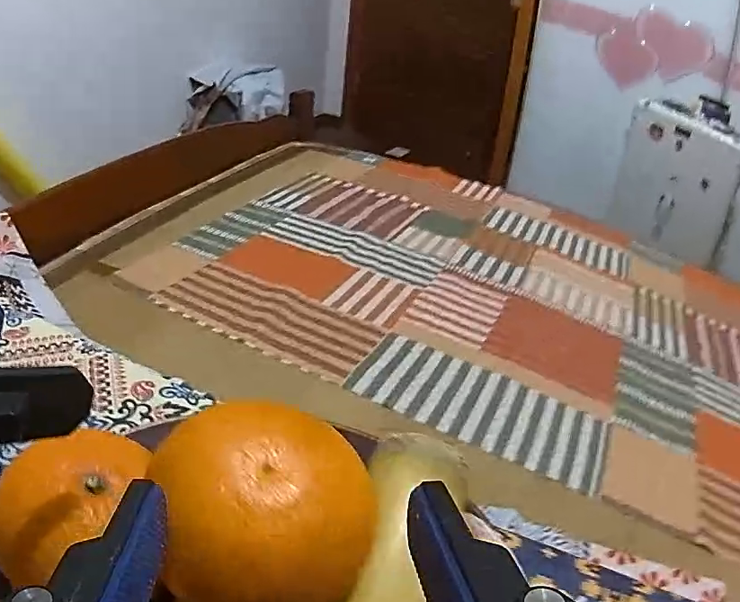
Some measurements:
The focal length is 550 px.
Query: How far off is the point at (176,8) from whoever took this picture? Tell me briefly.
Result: Relative to the camera, the point at (176,8) sits at a depth of 155.0 cm.
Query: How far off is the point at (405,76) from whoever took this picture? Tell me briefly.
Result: Relative to the camera, the point at (405,76) sits at a depth of 251.6 cm.
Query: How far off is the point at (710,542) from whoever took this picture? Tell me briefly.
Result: Relative to the camera, the point at (710,542) sits at a depth of 44.8 cm.
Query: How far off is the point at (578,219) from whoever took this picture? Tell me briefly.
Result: Relative to the camera, the point at (578,219) sits at a depth of 114.0 cm.
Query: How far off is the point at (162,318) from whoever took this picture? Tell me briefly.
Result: Relative to the camera, the point at (162,318) sits at a depth of 63.1 cm.
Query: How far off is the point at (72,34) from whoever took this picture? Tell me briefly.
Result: Relative to the camera, the point at (72,34) sits at a depth of 120.9 cm.
